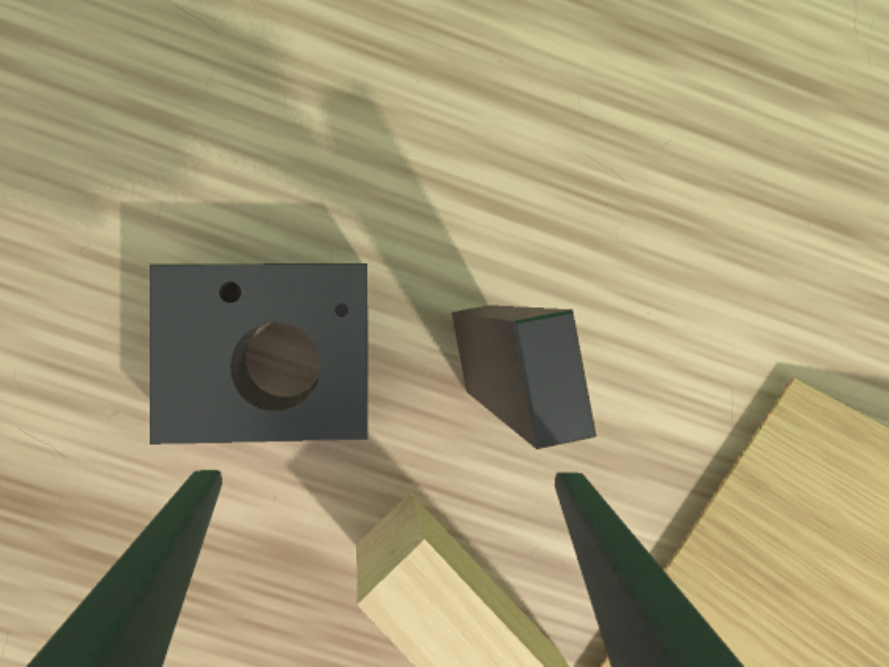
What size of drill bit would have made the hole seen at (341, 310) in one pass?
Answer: 4mm
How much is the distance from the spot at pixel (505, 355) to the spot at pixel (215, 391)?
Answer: 95mm
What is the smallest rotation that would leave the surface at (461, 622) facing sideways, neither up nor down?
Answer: 90 degrees
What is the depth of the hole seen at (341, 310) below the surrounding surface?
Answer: 5mm
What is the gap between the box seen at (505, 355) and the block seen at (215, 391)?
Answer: 32mm
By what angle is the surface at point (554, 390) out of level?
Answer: 0 degrees
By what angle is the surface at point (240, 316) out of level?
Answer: 0 degrees
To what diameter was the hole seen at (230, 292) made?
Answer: 7mm
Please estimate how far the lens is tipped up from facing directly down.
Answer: 10 degrees
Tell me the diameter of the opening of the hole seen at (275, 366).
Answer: 29mm
